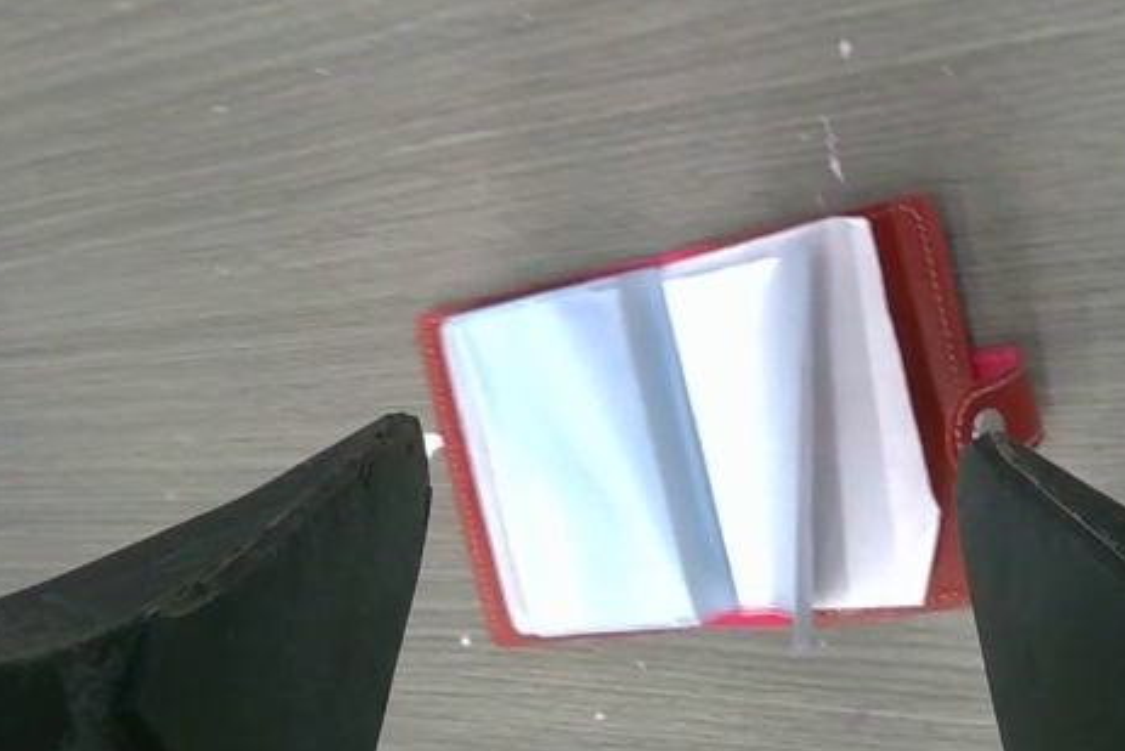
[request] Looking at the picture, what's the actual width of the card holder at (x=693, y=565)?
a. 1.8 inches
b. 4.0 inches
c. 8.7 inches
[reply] b.
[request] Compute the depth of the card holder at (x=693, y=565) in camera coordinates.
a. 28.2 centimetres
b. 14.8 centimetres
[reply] a.
